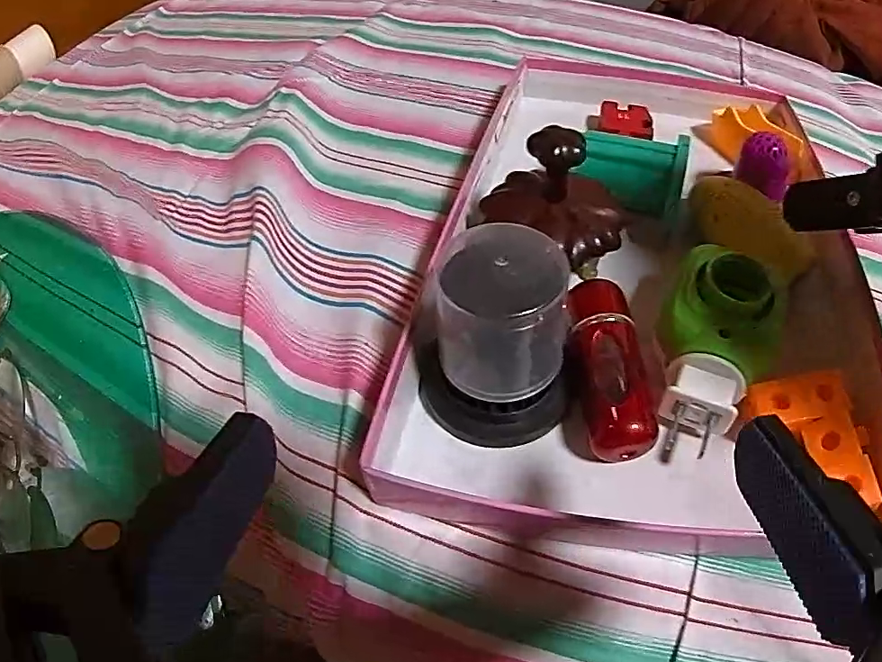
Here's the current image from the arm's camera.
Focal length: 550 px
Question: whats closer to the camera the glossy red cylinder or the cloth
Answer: the glossy red cylinder

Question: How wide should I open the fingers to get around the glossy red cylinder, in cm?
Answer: approximately 2.4 centimetres

